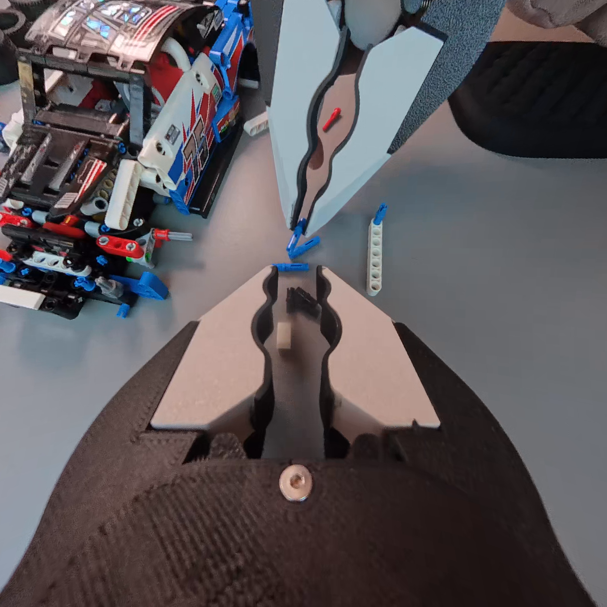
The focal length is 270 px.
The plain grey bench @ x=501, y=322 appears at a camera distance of 6.9in.
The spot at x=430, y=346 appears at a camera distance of 6.6in.
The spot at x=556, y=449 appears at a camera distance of 5.9in.
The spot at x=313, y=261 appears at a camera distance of 7.2in.
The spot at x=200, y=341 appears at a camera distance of 3.4in.
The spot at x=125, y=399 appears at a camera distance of 2.7in.
